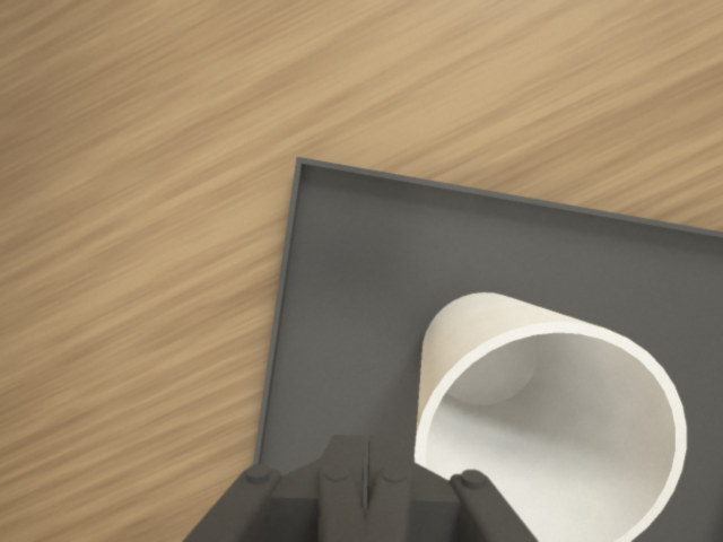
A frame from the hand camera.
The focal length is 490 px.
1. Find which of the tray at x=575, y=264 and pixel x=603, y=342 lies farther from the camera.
The tray at x=575, y=264
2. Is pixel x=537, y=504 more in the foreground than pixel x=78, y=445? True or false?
True
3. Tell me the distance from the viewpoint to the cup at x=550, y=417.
196 millimetres
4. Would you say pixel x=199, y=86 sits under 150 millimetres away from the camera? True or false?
False
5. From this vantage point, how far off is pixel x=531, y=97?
203 millimetres
